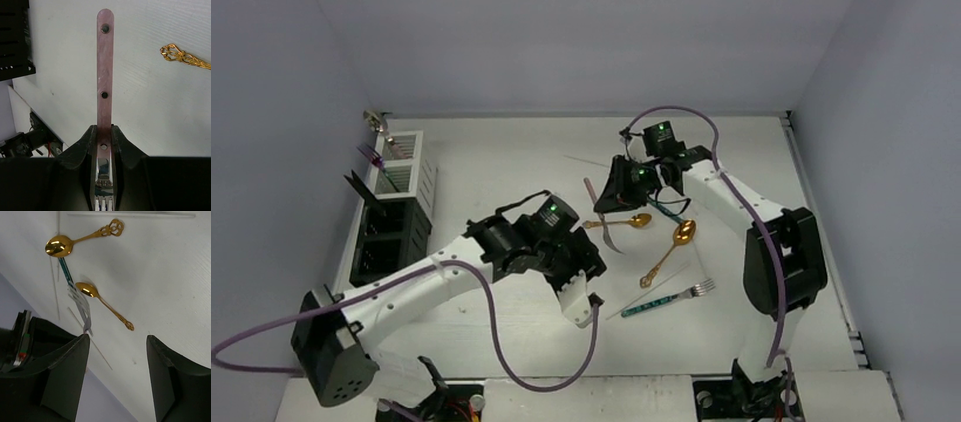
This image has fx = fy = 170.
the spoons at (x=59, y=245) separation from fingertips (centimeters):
29.0
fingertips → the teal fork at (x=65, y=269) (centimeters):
31.8
